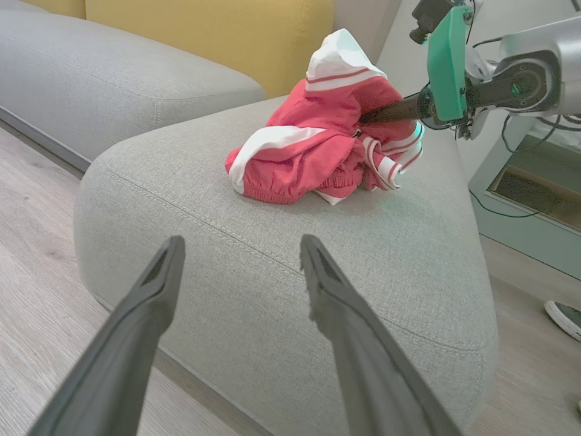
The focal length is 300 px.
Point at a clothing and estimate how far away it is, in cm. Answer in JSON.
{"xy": [312, 152], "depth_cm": 31.3}
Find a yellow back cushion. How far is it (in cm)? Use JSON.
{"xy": [228, 37], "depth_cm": 107.1}
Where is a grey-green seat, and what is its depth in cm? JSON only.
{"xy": [240, 206], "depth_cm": 33.7}
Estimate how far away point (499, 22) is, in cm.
106.4
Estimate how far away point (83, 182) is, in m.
0.41
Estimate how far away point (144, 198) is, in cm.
35.5
